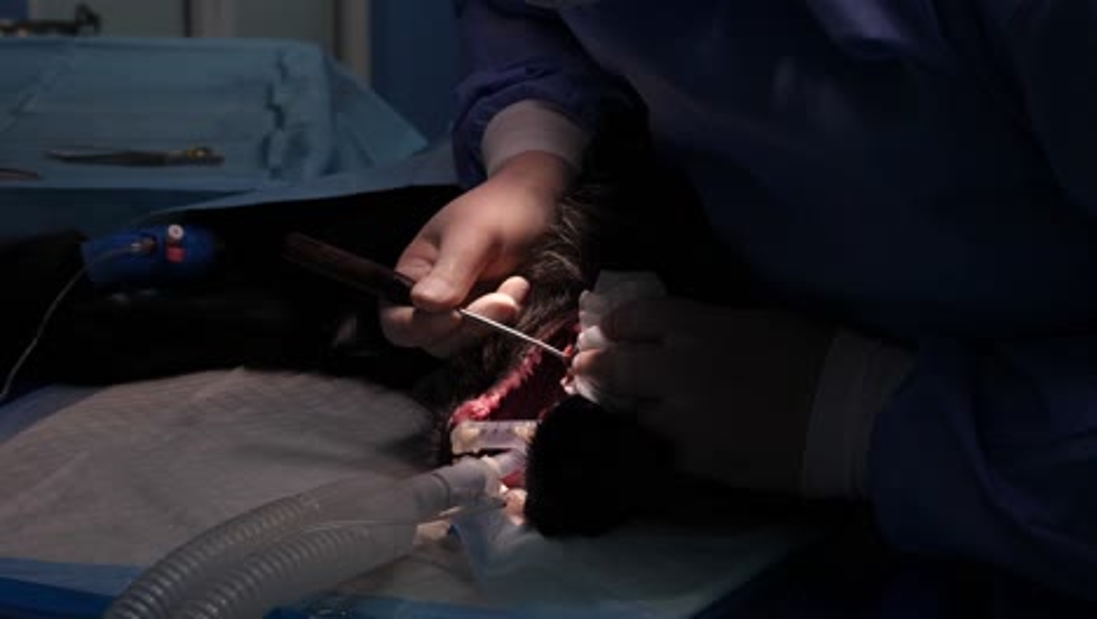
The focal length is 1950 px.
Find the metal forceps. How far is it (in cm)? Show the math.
Location: (139, 155)
Endpoints: (45, 153), (223, 158)
Span in the image = √((223 − 45)² + (158 − 153)²) = 178 px
True span ≈ 15.5 cm
Depth = focal length × true span / span in the image = 1950 × 15.5 / 178 = 169.8 cm
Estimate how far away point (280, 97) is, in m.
1.892
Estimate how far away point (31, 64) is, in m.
1.895
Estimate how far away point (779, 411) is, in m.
0.923
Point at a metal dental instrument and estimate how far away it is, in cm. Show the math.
Location: (380, 280)
Endpoints: (287, 245), (568, 355)
Span in the image = √((568 − 287)² + (355 − 245)²) = 302 px
True span ≈ 16.3 cm
Depth = focal length × true span / span in the image = 1950 × 16.3 / 302 = 105.2 cm
